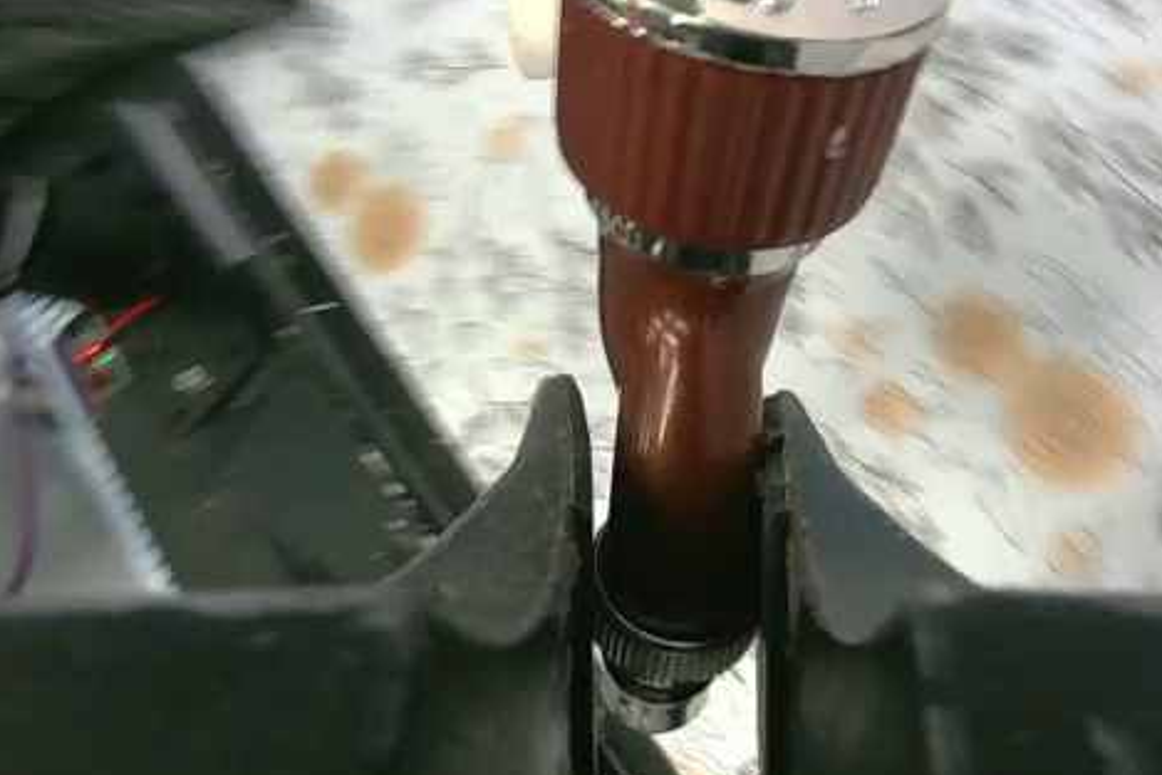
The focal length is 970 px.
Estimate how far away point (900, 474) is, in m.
0.327
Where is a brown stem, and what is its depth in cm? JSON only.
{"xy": [687, 337], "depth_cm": 10.9}
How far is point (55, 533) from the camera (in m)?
0.459
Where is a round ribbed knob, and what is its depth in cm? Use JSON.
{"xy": [759, 3], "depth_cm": 8.4}
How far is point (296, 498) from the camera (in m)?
0.409
